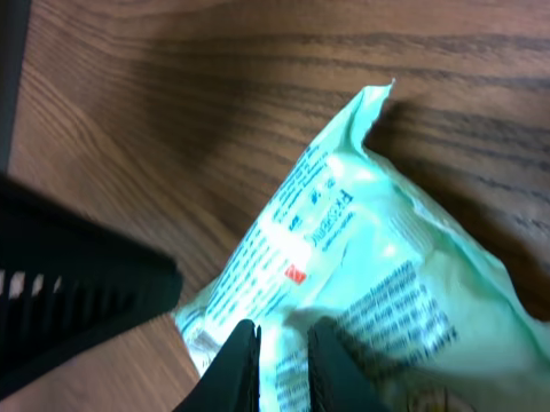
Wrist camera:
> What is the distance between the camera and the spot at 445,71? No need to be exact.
9 cm
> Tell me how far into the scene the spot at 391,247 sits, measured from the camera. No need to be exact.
8 cm
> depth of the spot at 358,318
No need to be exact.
8 cm
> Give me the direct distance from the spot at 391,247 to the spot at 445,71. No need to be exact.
5 cm
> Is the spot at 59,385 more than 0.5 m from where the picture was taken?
no
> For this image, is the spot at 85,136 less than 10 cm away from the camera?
no
